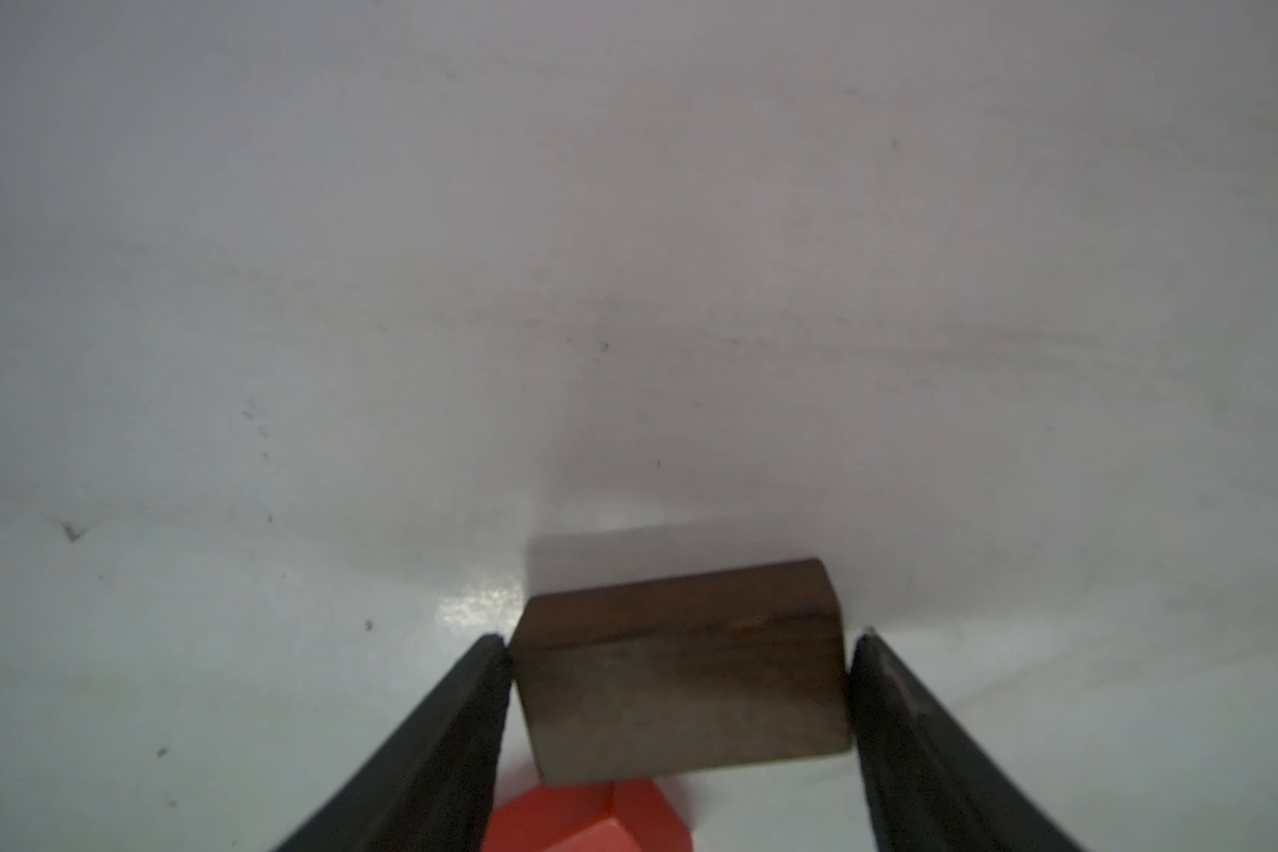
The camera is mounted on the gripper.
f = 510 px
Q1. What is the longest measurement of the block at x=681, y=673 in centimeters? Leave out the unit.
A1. 5.7

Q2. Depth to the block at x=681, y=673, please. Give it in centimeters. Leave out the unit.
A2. 8.9

